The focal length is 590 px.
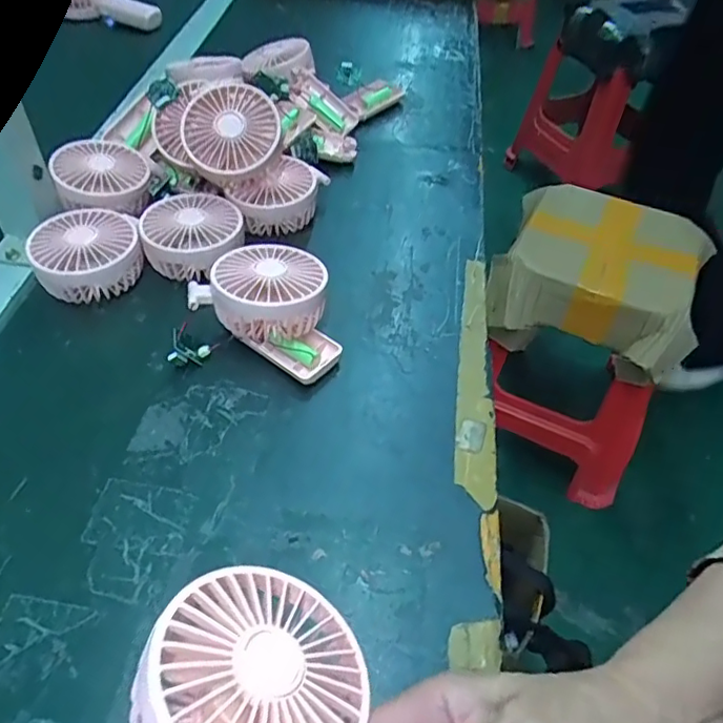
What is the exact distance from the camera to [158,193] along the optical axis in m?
0.59

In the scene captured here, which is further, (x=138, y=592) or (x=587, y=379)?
(x=587, y=379)

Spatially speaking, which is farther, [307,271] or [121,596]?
[307,271]

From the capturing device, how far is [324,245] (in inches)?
22.19

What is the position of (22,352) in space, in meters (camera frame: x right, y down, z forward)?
(-0.267, -0.007, 0.466)

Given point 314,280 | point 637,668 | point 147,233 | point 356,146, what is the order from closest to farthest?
point 637,668 < point 314,280 < point 147,233 < point 356,146

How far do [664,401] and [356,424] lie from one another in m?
1.10

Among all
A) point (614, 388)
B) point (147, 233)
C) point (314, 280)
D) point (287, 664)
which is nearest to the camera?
point (287, 664)

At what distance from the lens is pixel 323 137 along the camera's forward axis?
2.216 ft

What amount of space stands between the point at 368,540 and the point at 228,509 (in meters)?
0.09

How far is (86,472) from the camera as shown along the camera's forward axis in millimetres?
399

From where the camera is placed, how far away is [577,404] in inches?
55.88

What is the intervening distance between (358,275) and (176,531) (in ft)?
0.90

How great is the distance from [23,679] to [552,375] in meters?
1.24

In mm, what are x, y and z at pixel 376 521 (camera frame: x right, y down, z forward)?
(10, 103, 379)

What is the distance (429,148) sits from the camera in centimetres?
68.5

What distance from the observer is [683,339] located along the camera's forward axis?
0.91 meters

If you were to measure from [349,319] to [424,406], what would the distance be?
0.10m

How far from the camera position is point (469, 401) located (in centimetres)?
44.4

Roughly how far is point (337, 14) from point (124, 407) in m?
0.86

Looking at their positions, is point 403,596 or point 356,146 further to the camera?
point 356,146

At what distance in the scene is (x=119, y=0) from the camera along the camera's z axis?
36.13 inches

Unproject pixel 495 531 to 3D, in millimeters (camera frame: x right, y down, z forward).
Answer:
(86, 108, 377)
